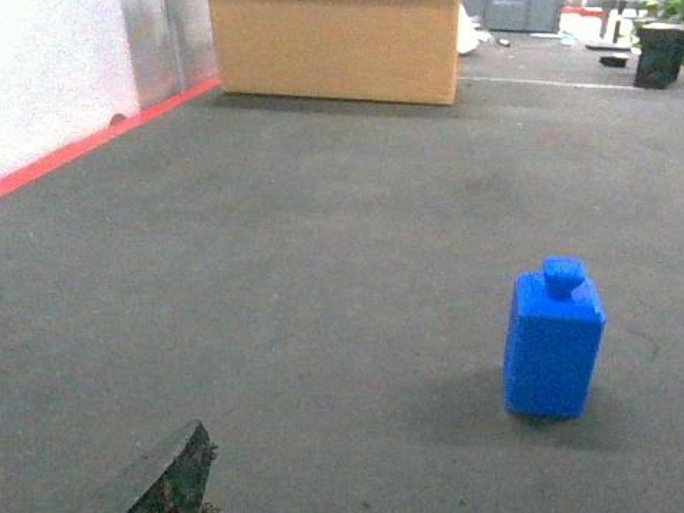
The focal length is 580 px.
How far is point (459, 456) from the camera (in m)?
0.32
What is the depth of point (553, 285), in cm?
31.4
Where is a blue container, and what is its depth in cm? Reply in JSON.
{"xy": [555, 316], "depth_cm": 31.0}
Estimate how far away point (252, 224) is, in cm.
58.3
